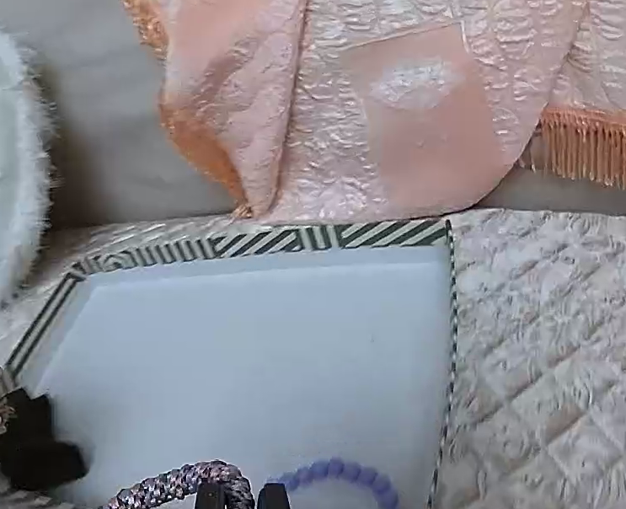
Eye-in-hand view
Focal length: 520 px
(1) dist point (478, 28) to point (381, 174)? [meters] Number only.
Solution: 0.145
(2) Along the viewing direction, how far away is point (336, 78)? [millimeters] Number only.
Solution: 392
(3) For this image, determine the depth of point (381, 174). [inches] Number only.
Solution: 16.2
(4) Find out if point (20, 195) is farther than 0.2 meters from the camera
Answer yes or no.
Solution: yes
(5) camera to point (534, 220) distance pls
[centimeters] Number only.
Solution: 38.2
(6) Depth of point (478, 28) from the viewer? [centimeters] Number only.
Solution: 31.5
